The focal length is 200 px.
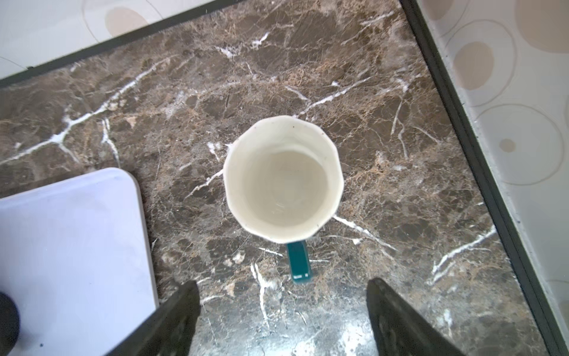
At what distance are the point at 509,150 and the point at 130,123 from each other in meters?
0.505

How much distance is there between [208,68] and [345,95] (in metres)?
0.187

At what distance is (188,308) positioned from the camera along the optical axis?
85mm

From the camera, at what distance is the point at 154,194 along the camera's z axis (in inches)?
10.12

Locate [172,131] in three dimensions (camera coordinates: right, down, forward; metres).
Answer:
(-0.150, -0.056, 0.264)

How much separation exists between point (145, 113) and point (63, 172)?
0.132m

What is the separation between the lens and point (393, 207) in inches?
9.52

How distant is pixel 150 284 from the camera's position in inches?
9.44

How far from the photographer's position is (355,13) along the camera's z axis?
0.270 metres

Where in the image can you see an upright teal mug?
(284,178)

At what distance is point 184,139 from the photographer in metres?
0.263

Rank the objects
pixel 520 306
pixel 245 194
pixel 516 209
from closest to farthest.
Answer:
pixel 245 194, pixel 520 306, pixel 516 209

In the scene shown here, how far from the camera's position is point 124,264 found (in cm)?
24.6

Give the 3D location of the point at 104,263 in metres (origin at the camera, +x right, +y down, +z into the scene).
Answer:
(-0.224, 0.101, 0.247)

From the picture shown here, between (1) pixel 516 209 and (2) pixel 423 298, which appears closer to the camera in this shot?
(2) pixel 423 298

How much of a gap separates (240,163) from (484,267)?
29.7 centimetres

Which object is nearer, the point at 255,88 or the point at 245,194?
the point at 245,194

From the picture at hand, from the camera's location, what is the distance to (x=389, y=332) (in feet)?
0.253
